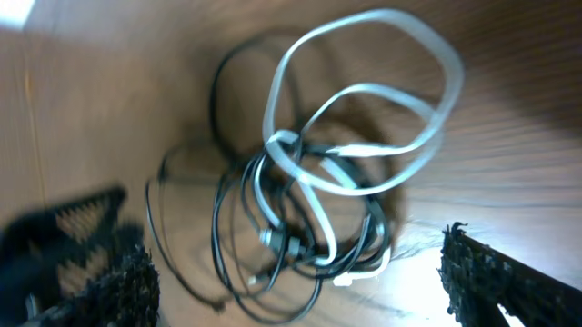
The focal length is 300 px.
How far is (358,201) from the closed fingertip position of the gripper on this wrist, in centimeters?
12.6

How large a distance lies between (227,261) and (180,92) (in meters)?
0.197

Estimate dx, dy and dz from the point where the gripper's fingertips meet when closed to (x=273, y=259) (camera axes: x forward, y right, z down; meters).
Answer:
(0.175, -0.014, 0.054)

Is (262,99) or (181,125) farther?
(181,125)

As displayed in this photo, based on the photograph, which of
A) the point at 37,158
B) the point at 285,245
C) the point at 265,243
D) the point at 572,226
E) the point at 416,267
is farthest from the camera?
the point at 37,158

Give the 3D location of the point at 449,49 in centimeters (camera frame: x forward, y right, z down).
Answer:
(16.5, 9.1, -6.4)

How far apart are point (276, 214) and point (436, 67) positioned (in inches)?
6.56

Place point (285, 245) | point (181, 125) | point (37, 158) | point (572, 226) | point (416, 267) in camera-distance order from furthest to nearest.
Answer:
point (37, 158), point (181, 125), point (285, 245), point (416, 267), point (572, 226)

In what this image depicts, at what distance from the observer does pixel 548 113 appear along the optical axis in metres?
0.142

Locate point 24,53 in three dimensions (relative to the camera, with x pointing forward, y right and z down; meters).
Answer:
(0.787, -0.712, -0.294)

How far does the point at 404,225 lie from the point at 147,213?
0.358 meters

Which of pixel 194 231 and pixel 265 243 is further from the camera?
pixel 194 231

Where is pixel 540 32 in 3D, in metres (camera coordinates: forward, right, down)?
(0.141, 0.121, -0.063)

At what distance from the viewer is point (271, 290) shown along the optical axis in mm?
275

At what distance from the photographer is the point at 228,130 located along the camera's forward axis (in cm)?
29.1

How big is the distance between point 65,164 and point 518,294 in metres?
0.792

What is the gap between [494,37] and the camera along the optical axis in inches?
5.98

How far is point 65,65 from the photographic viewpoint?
58.7 cm

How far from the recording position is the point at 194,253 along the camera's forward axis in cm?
35.2

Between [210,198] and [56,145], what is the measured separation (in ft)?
1.902

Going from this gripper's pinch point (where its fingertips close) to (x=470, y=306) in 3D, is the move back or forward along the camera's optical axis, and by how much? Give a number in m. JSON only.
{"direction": "back", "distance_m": 0.022}

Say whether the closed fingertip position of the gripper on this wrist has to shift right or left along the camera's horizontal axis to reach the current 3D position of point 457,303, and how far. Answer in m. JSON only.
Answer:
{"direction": "right", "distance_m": 0.046}

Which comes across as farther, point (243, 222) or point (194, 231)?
point (194, 231)

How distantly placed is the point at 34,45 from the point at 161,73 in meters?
0.622

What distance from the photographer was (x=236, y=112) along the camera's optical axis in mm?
281

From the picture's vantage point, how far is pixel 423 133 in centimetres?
17.8

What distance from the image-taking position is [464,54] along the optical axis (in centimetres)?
16.1
